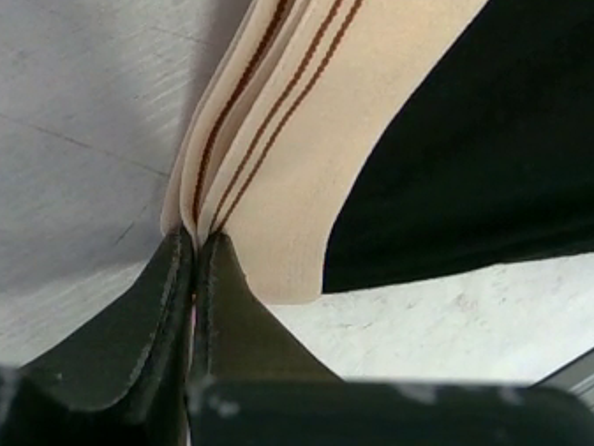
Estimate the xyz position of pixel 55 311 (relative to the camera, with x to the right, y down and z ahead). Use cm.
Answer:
(-5.2, 1.9, 14.7)

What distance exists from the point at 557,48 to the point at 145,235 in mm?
100

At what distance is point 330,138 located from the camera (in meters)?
0.137

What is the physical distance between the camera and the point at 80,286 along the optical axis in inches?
5.75

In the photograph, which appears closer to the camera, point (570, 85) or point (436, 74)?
point (436, 74)

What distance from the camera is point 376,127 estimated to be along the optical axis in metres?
0.140

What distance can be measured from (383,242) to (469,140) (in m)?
0.033

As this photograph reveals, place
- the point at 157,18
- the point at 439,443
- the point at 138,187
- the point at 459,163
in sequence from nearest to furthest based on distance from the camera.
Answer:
the point at 439,443
the point at 157,18
the point at 138,187
the point at 459,163

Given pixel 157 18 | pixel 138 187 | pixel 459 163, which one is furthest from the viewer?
pixel 459 163

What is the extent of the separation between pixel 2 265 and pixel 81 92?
0.041 meters

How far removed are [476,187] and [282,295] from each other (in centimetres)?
5.5

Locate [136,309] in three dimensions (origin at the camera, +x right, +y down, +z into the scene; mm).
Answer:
(-23, 12, 98)

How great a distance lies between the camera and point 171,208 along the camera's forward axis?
14.2cm

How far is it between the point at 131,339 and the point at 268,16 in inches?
2.32

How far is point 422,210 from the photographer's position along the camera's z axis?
175 mm

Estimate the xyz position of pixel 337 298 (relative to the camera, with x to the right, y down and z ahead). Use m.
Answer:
(0.011, 0.021, 0.197)

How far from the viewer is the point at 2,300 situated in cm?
13.8

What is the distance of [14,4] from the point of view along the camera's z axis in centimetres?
9.9

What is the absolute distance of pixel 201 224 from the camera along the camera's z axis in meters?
0.139

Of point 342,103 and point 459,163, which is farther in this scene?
point 459,163

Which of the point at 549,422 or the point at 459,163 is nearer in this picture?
the point at 549,422

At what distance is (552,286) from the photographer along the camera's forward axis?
0.852ft

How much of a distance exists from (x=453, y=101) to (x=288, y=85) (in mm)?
47
